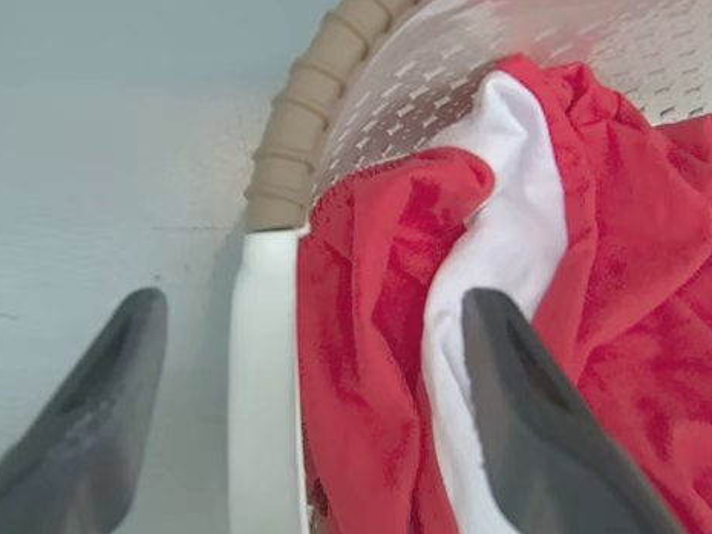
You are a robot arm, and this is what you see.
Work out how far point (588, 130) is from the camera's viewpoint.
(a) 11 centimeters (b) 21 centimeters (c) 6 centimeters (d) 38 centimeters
b
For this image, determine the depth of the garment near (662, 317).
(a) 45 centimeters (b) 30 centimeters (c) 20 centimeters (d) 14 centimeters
c
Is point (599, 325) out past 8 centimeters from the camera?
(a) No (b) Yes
b
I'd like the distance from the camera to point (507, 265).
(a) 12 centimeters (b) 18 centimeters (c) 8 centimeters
b
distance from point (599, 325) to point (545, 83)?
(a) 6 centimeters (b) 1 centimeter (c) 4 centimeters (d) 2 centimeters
a
